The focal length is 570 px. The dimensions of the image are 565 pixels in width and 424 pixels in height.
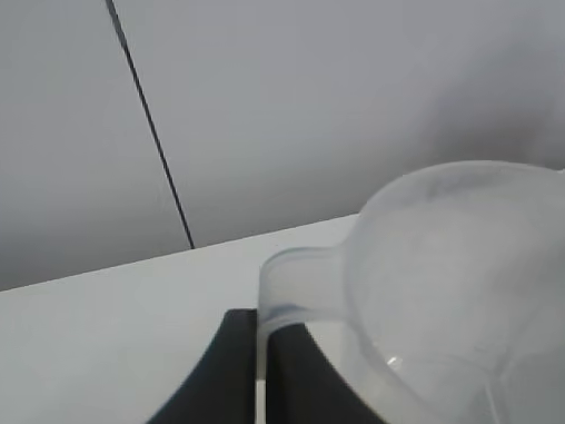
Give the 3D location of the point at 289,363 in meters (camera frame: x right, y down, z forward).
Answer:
(0.001, 0.025, 0.094)

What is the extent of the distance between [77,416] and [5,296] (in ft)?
0.562

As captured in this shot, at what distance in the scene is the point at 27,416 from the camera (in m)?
0.353

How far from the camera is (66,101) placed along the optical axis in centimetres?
42.8

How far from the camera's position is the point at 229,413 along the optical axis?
78 millimetres

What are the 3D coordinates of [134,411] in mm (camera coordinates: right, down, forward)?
(-88, 118, 340)

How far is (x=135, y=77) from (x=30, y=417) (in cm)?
24.2

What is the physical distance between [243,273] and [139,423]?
0.139 meters

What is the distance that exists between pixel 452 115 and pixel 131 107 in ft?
0.857

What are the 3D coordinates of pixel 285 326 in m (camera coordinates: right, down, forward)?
(0.001, 0.022, 0.111)

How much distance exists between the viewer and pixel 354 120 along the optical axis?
47.4 centimetres

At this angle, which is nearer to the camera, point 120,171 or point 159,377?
point 159,377

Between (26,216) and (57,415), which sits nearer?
(57,415)

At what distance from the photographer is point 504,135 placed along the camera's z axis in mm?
506

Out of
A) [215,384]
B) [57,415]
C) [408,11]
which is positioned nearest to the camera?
[215,384]

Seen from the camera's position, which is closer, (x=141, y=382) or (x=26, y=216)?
(x=141, y=382)

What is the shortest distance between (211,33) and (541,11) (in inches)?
9.93

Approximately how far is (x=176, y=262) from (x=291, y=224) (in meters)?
0.116

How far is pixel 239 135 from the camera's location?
1.524 ft

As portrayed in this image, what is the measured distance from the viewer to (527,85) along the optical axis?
48.2 cm

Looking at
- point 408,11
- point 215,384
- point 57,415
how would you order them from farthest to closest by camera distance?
point 408,11 → point 57,415 → point 215,384

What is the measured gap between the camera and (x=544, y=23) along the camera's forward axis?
0.455 metres

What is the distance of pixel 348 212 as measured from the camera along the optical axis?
20.71 inches
